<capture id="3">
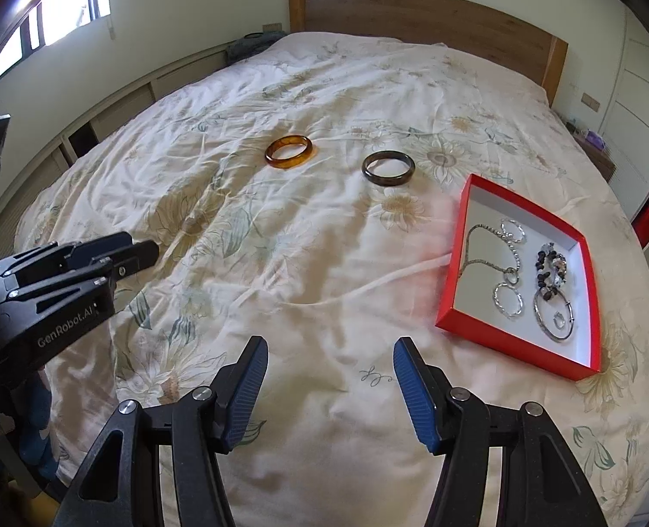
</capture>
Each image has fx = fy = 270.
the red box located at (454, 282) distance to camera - 20.5 cm
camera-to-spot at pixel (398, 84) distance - 64.0 cm
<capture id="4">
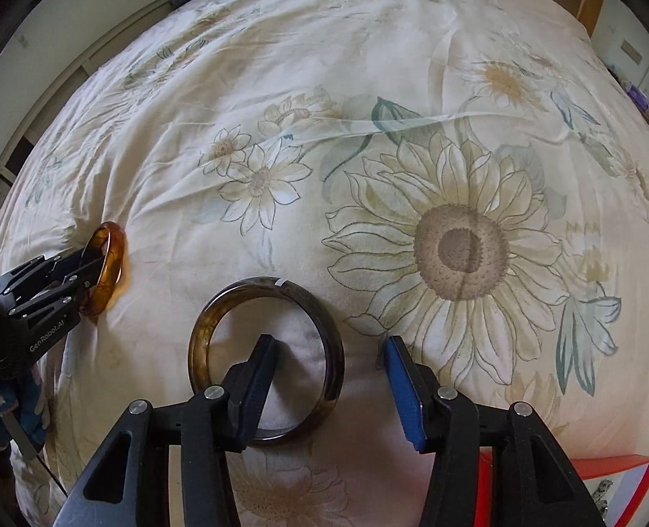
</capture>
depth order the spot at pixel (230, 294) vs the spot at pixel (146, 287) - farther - The spot at pixel (146, 287)
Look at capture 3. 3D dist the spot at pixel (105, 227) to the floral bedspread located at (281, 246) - 30.1 cm
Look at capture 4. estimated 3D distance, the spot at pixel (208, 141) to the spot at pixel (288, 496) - 21.9 cm
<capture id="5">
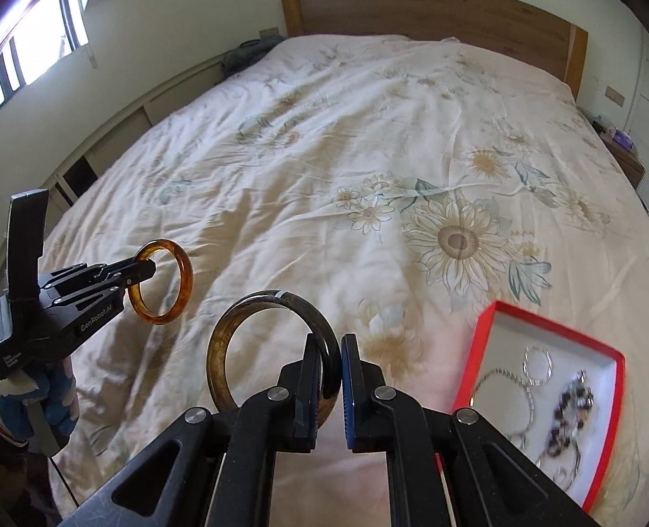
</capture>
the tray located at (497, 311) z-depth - 20.1 cm
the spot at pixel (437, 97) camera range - 54.5 cm
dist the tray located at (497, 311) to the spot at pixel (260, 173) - 35.3 cm
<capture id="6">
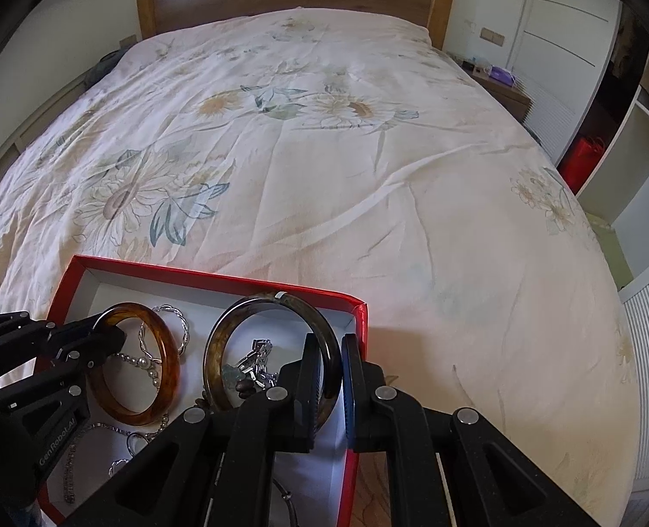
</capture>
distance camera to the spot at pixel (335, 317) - 14.2 cm
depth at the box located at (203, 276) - 12.7 cm
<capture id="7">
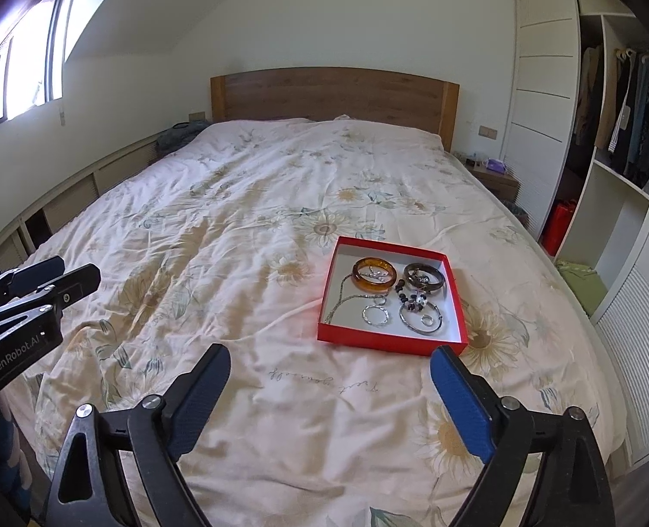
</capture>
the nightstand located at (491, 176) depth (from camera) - 151.7 cm
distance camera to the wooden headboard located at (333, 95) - 164.9 cm
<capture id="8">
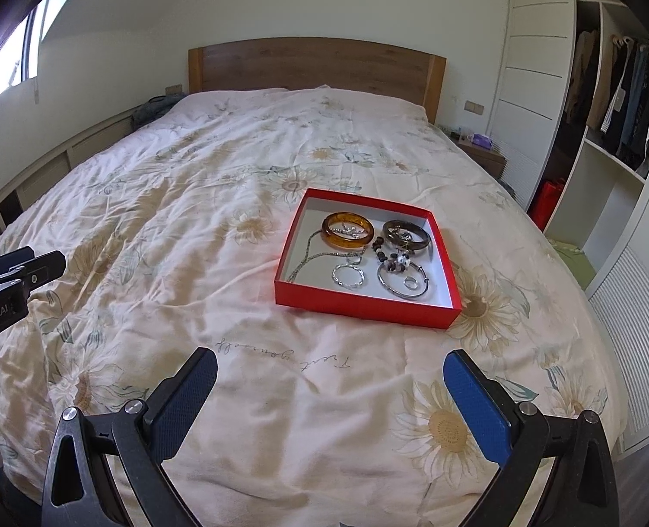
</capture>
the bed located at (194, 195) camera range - 46.6 cm
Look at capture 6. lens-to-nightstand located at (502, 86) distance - 93.7 cm
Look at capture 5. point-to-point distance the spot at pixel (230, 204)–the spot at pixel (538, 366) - 41.8 cm
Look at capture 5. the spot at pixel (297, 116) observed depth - 53.1 cm
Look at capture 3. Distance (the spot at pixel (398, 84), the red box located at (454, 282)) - 70.9 cm
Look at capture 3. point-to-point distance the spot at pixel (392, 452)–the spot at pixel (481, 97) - 101.1 cm
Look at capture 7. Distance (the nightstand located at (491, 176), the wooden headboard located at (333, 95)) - 125.5 cm
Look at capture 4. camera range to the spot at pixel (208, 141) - 16.3 cm
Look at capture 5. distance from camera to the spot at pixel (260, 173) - 37.4 cm
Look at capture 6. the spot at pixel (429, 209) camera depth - 19.0 cm
